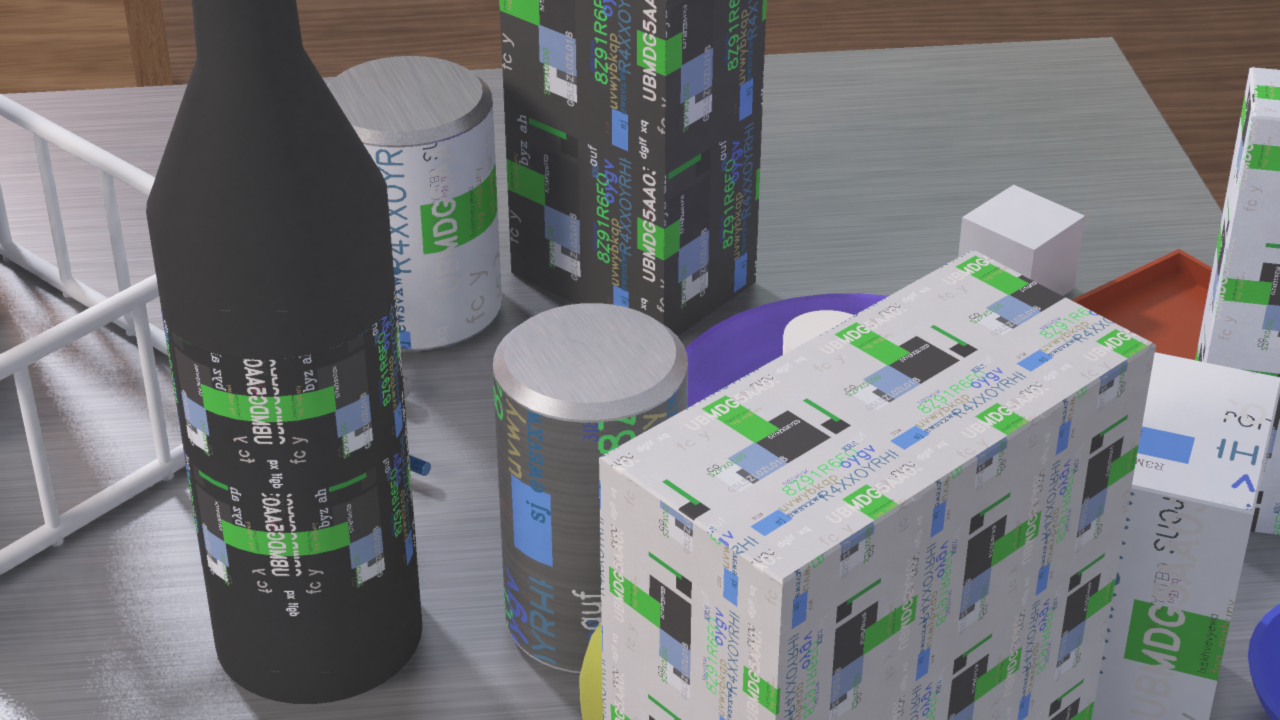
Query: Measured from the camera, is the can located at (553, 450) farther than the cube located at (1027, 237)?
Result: No
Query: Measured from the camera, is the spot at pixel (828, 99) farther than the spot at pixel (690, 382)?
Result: Yes
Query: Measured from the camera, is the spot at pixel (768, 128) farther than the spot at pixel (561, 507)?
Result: Yes
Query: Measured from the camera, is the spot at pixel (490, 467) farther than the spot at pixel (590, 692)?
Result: Yes
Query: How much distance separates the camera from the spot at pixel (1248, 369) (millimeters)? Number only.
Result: 787
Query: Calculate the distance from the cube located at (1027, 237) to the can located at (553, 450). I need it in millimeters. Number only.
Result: 313
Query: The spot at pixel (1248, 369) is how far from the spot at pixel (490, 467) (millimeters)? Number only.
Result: 298
